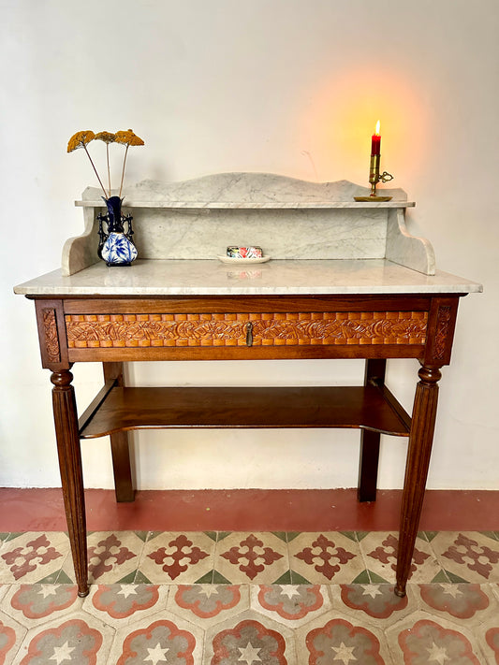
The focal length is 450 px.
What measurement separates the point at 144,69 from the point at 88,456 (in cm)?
168

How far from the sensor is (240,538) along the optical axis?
187 cm

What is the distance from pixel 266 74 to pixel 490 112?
2.95ft

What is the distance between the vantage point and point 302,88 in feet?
5.80

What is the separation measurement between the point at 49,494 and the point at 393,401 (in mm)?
1622

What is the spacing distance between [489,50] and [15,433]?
257 cm

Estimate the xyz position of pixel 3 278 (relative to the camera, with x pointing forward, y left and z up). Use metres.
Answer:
(1.93, 1.04, 0.23)

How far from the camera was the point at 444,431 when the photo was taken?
6.98ft

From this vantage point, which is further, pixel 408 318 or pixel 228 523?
pixel 228 523

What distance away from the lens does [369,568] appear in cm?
172

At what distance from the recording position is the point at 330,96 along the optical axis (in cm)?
178

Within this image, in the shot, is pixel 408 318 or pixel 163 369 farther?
pixel 163 369

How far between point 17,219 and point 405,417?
5.60 feet

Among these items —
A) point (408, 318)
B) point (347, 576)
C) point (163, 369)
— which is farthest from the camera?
point (163, 369)

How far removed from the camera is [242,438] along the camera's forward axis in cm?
213

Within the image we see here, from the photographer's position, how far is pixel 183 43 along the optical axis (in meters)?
1.72

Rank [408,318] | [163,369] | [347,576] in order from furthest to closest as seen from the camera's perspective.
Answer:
[163,369], [347,576], [408,318]

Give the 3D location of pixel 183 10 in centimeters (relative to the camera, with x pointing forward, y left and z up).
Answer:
(170, 25, 120)

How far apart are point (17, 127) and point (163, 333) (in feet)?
3.69

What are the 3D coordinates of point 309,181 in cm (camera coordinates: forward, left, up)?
(179, -24, 59)

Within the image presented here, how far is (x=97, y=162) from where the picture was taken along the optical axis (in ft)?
5.94

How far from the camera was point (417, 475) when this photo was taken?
1520 mm
